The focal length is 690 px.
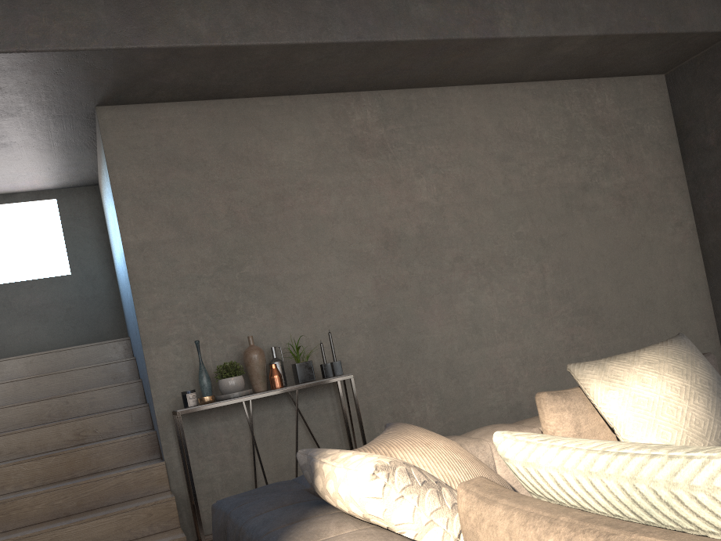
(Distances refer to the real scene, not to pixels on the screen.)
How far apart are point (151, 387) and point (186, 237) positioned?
971mm

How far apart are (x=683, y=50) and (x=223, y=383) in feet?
14.3

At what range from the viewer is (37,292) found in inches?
221

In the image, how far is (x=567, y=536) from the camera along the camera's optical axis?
2.85 feet

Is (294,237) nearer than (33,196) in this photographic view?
Yes

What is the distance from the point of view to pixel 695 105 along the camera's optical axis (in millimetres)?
5836

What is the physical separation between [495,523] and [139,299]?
11.9ft

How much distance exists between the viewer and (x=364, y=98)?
16.6ft

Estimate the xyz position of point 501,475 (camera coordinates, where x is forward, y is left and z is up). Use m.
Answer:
(2.23, -0.47, -0.68)

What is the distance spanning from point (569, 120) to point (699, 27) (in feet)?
3.53

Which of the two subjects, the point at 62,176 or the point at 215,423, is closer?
the point at 215,423

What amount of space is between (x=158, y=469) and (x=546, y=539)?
3.63 m

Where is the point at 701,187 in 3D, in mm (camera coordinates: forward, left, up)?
(5857, -2844, 685)

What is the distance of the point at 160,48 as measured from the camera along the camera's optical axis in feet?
12.6

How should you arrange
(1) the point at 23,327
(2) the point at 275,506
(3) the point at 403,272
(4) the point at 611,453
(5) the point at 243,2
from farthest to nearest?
1. (1) the point at 23,327
2. (3) the point at 403,272
3. (5) the point at 243,2
4. (2) the point at 275,506
5. (4) the point at 611,453

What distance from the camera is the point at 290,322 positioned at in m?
4.58

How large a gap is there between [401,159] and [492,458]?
318 centimetres

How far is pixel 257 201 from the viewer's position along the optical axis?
4.66 metres

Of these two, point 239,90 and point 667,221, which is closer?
point 239,90

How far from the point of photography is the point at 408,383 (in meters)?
4.79

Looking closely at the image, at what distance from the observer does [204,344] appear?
4.37 m

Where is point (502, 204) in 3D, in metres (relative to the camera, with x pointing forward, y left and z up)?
(5.31, -1.08, 0.49)

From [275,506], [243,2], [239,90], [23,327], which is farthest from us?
[23,327]
